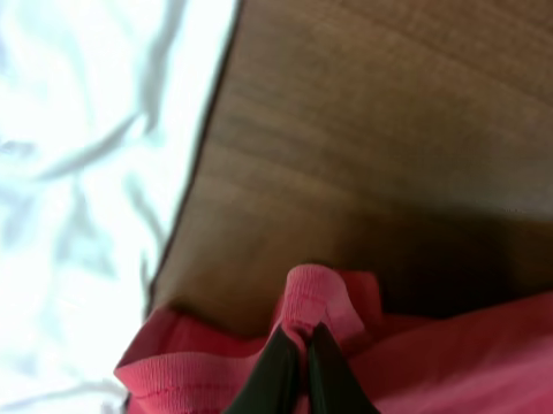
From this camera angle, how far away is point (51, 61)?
0.449 feet

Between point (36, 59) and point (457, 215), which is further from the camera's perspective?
point (457, 215)

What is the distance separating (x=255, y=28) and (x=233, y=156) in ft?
0.166

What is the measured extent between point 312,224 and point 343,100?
0.176 feet

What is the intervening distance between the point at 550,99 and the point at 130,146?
17.7cm

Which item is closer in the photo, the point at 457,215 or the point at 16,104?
the point at 16,104

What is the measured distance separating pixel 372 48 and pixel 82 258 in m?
0.143

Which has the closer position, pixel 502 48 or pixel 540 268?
pixel 502 48

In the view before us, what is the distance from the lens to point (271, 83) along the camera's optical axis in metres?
0.149

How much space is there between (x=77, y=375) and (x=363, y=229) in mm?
137

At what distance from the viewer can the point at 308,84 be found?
0.492 feet

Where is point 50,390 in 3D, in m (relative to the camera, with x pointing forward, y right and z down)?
(0.161, -0.093, 0.076)

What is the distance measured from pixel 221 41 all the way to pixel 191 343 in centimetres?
12.2

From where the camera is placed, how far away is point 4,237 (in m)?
0.146

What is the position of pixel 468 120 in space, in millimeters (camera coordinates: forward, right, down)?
(154, 83, -37)

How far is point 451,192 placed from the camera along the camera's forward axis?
16.0 cm

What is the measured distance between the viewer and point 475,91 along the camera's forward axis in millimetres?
152

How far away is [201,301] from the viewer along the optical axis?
0.166 m

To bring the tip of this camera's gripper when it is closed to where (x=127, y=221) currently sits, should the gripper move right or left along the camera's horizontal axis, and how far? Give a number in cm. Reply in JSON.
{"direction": "left", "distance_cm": 6.6}

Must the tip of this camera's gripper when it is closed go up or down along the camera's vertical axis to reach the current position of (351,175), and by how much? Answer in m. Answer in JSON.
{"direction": "up", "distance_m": 0.047}

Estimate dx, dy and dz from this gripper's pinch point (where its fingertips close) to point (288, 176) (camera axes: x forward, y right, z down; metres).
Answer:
(0.062, -0.001, -0.047)

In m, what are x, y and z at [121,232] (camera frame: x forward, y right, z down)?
(0.155, -0.062, 0.010)

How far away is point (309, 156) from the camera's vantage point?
0.510ft

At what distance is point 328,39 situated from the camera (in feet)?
0.481

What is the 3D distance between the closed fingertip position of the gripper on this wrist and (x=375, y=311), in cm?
8.1
